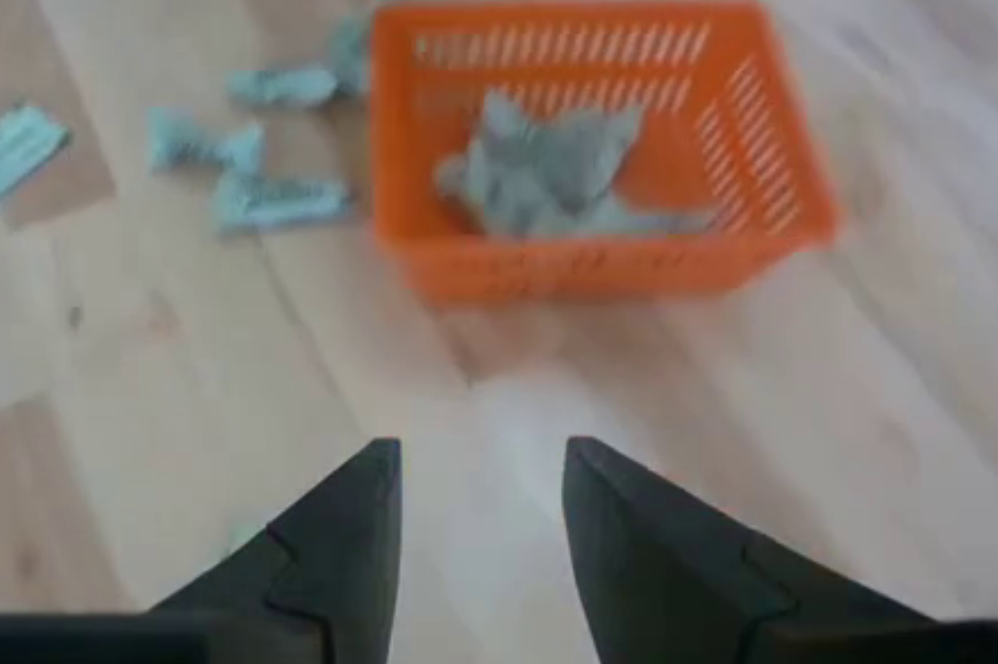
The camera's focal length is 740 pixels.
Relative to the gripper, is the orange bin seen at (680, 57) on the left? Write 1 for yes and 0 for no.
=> 0
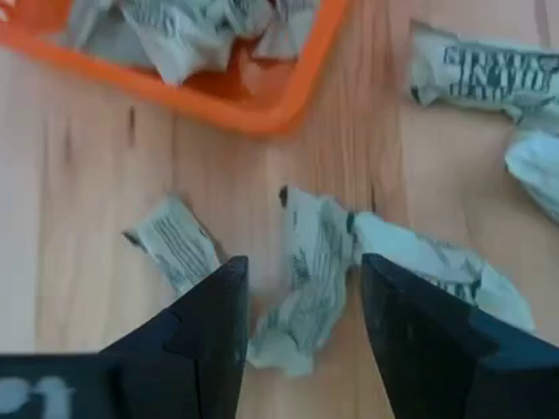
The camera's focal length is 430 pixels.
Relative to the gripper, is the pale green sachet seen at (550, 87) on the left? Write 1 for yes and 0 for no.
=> 0
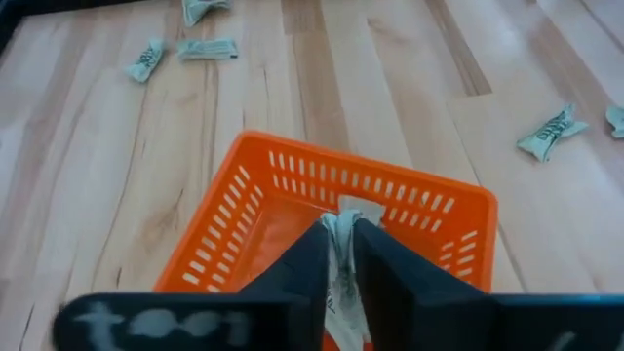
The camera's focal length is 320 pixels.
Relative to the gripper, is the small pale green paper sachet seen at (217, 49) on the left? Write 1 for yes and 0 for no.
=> 1
